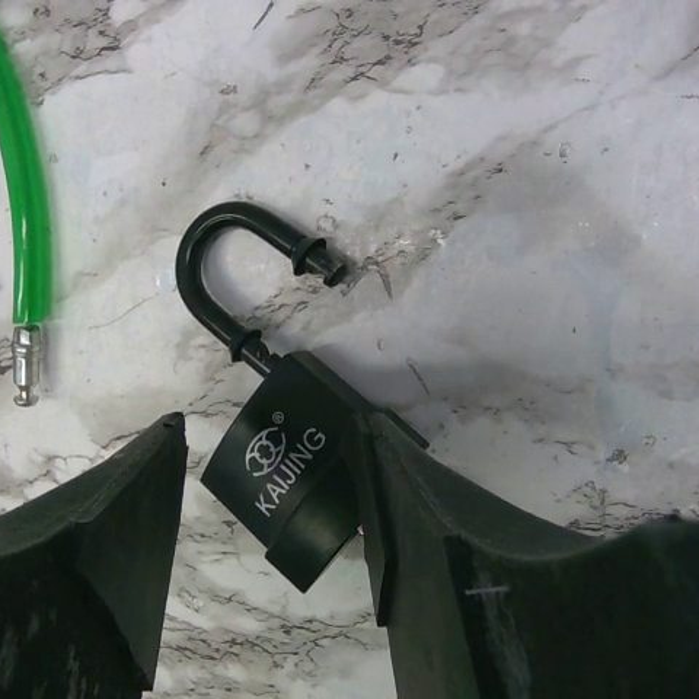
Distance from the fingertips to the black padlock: 2.1 cm.
